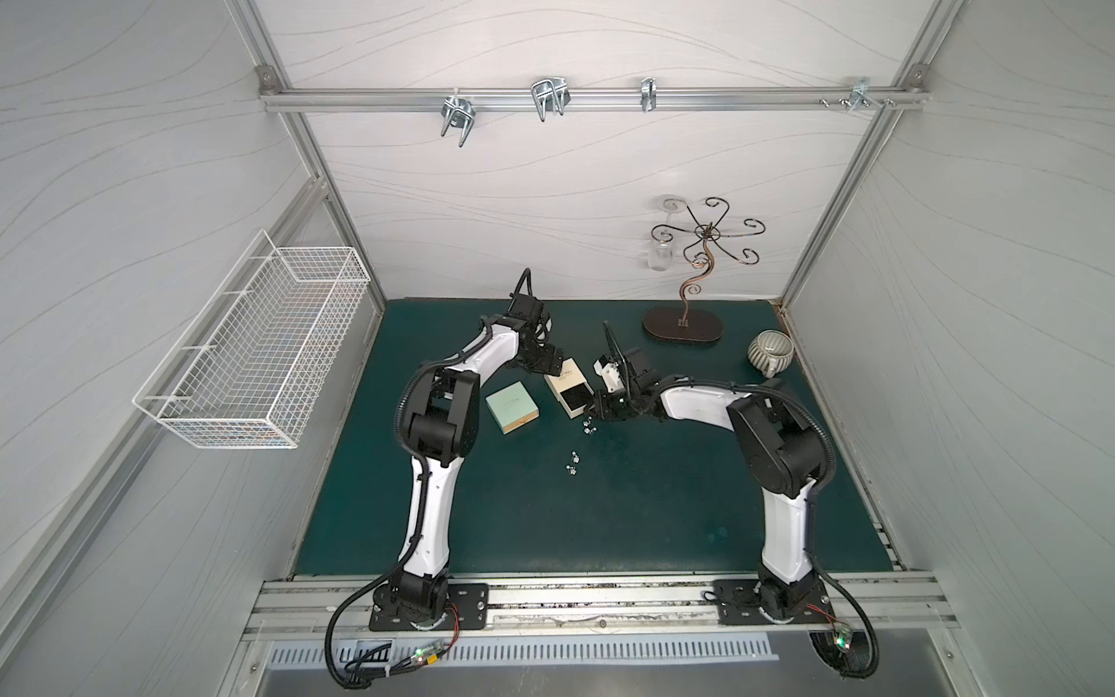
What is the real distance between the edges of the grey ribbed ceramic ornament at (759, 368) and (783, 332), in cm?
13.1
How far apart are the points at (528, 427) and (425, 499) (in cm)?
37.9
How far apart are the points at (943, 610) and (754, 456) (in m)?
0.573
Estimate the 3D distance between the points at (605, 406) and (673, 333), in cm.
39.2
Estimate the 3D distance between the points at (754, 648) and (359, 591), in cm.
64.9
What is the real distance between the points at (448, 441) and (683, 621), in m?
0.528
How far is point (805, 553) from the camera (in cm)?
62.0
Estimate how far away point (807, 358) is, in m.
1.181
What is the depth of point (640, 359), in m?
0.818
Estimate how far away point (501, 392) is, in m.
0.983
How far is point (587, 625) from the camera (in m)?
0.738
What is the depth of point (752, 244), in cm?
92.8
